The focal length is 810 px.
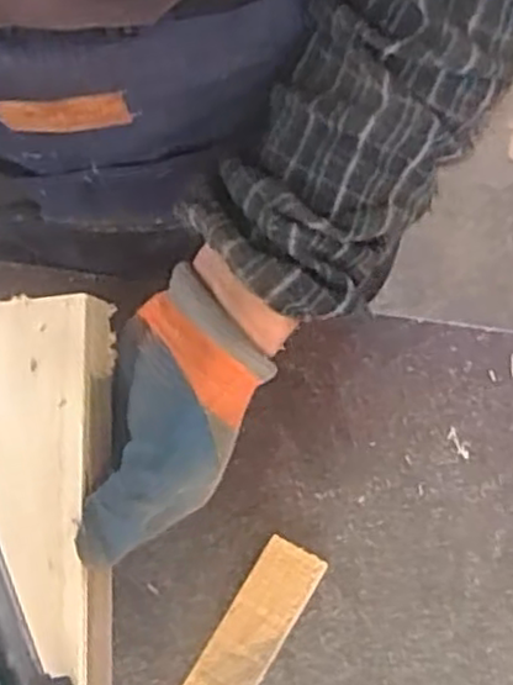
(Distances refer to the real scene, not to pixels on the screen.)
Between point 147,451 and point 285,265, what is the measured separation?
0.344 ft

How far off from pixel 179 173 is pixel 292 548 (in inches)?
8.74

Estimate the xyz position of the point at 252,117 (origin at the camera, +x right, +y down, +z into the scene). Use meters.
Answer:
(-0.001, -0.113, 0.445)

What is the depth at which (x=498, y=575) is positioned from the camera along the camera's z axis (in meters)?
0.46

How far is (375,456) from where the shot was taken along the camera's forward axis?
49.7 cm

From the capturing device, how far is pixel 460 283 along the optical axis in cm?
134.2

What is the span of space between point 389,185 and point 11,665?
270 millimetres

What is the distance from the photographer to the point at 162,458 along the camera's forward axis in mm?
368

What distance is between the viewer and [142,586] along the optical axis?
0.47 meters

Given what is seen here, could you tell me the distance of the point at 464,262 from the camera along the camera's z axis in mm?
1350

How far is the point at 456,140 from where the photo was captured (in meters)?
0.38

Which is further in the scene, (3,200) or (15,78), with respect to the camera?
(3,200)

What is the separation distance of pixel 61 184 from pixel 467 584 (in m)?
0.33

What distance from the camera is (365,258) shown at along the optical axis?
0.40m

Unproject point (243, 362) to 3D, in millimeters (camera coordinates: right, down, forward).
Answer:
(-5, 11, 389)

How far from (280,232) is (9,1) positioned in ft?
0.44

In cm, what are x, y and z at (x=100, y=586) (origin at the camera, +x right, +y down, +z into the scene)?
(-7.6, 11.9, 38.6)

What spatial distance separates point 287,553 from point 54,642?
0.14 m

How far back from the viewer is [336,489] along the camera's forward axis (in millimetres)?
491

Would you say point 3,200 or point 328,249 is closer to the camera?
point 328,249
